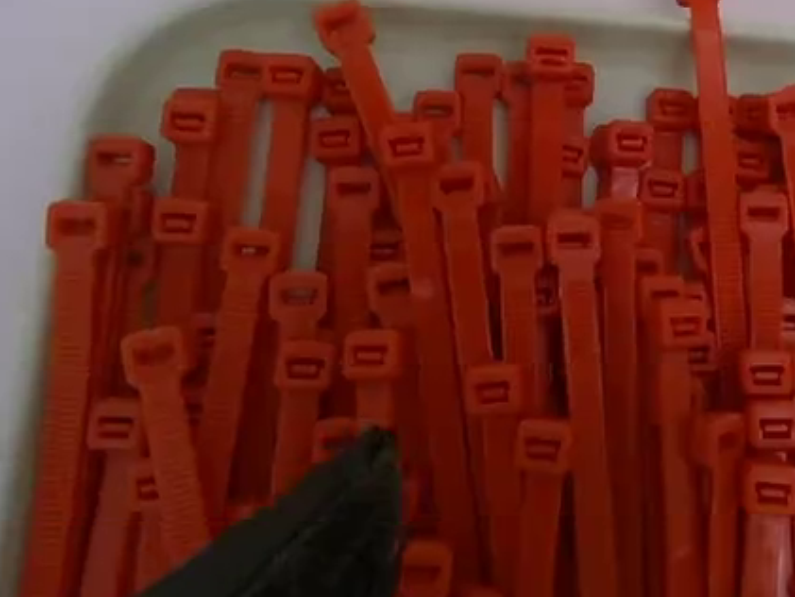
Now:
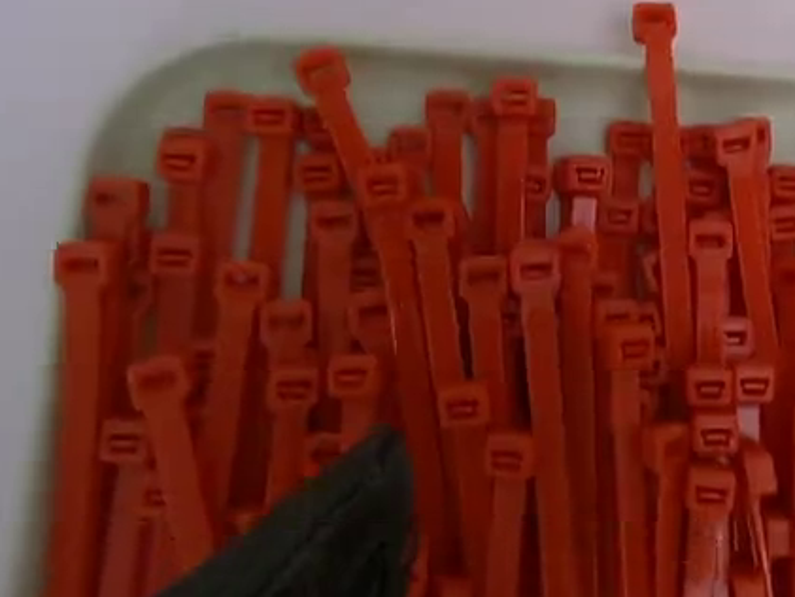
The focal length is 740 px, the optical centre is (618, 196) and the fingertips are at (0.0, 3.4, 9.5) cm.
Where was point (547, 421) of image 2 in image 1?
[586, 408]
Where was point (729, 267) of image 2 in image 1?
[784, 245]
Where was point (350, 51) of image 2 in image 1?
[375, 7]
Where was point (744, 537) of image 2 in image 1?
out of view
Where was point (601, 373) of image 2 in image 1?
[646, 356]
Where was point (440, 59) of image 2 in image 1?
[471, 20]
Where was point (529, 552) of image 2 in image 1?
[566, 557]
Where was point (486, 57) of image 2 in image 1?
[520, 17]
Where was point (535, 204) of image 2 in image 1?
[571, 175]
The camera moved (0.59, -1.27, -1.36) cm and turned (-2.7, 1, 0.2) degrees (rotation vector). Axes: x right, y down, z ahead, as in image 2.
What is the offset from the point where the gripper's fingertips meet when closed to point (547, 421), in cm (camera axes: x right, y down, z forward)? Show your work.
Same point in image 1: (586, 408)
Lens distortion: small
Without the rotation = (586, 408) rotated by (2.7, -1, -0.2) degrees = (574, 371)
Parallax in y = 371 − 421 = -50 px
Pixels from centre = 371 − 196 = 175 px
Depth = (focal length × move down − pixels from centre × move ahead) ÷ parallax = (740 × (-1.27) − 175 × (-1.36)) ÷ (-50) = (-939.8 − (-238)) ÷ (-50) = -701.8 ÷ (-50) = 14.0 cm
Right of the camera = (x − centre x) × depth ÷ focal length = (547 − 618) × 14.0 ÷ 740 = -1.3 cm
Down from the camera = (y − centre y) × depth ÷ focal length = (421 − 196) × 14.0 ÷ 740 = 4.3 cm
From the fingertips = (right, down, depth) − fingertips = (-1.3, 4.3, 14.0) − (0.0, 3.4, 9.5) = (-1.3, 0.9, 4.5) cm
Between the fingers? no
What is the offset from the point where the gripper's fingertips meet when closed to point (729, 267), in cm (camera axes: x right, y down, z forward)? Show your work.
Same point in image 1: (784, 245)
Lens distortion: small
Without the rotation = (784, 245) rotated by (2.7, -1, -0.2) degrees = (770, 209)
Parallax in y = 209 − 267 = -58 px
Pixels from centre = 209 − 196 = 13 px
Depth = (focal length × move down − pixels from centre × move ahead) ÷ parallax = (740 × (-1.27) − 13 × (-1.36)) ÷ (-58) = (-939.8 − (-17.68)) ÷ (-58) = -922.12 ÷ (-58) = 15.9 cm
Right of the camera = (x − centre x) × depth ÷ focal length = (729 − 618) × 15.9 ÷ 740 = 2.4 cm
Down from the camera = (y − centre y) × depth ÷ focal length = (267 − 196) × 15.9 ÷ 740 = 1.5 cm
From the fingertips = (right, down, depth) − fingertips = (2.4, 1.5, 15.9) − (0.0, 3.4, 9.5) = (2.4, -1.9, 6.4) cm
Between the fingers? no
